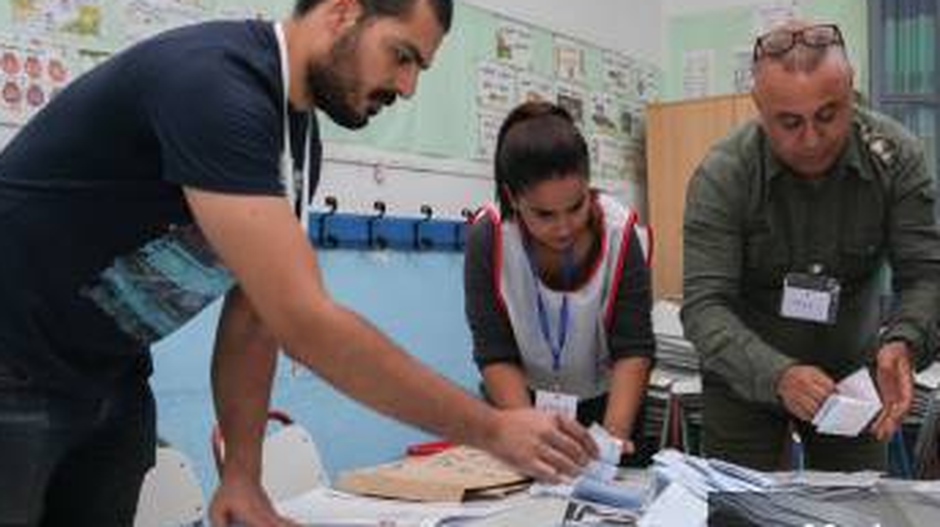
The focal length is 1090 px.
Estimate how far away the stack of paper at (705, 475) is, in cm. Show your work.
Endpoints: (652, 459), (771, 486)
Actual span ≈ 14.2 cm
Span in pixels = √((771 - 652)² + (486 - 459)²) = 122 px
Depth = focal length · actual span / span in pixels = 1090 · 14.2 / 122 = 126.9 cm
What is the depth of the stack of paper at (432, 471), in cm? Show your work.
Endpoints: (344, 492), (510, 466)
Actual span ≈ 28.3 cm
Span in pixels = √((510 - 344)² + (492 - 466)²) = 168 px
Depth = focal length · actual span / span in pixels = 1090 · 28.3 / 168 = 183.6 cm
